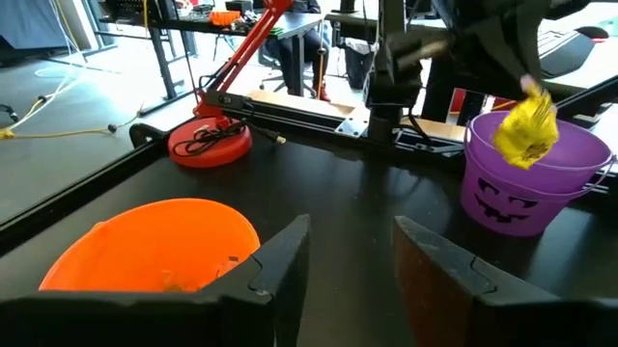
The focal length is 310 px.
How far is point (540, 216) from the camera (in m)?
0.37
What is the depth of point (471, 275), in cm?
6.3
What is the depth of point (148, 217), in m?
0.27
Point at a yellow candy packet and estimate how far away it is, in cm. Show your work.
Pixel: (526, 133)
Edges: (512, 164), (548, 93)
Apparent size = √((548 - 512)² + (164 - 93)²) = 80 px
True size ≈ 6.4 cm
Depth = focal length · true size / apparent size = 310 · 6.4 / 80 = 24.8 cm
